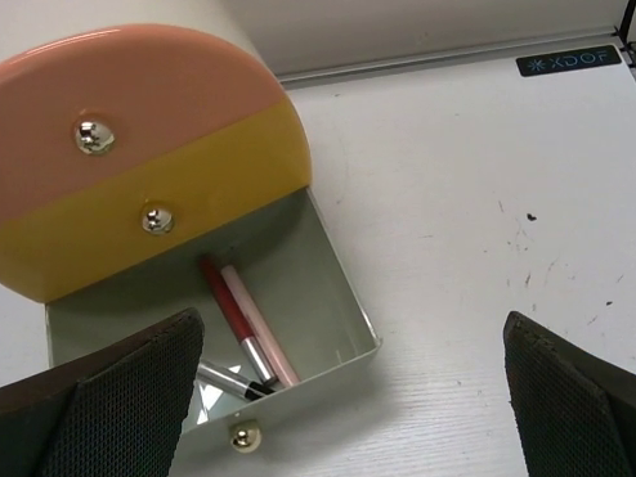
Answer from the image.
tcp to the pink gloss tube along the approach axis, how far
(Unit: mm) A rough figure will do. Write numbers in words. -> One hundred one millimetres.
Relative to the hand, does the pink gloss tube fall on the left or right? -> Left.
